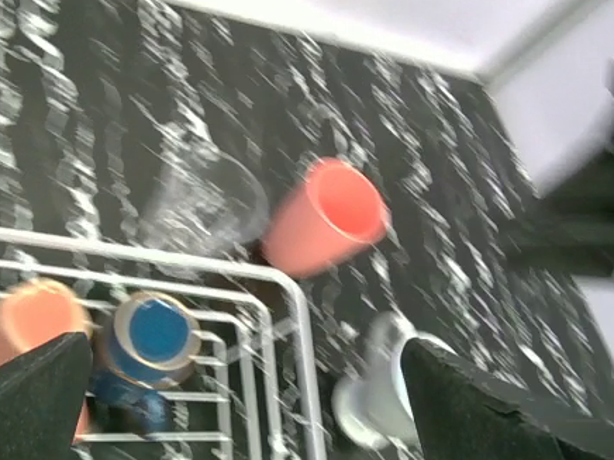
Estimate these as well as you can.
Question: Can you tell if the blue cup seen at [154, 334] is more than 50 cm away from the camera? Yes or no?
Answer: No.

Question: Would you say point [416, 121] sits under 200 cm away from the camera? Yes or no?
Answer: Yes.

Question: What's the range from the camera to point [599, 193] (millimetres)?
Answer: 362 mm.

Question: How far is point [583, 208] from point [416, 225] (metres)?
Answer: 0.334 m.

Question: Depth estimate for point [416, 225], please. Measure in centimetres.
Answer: 69.6 cm.

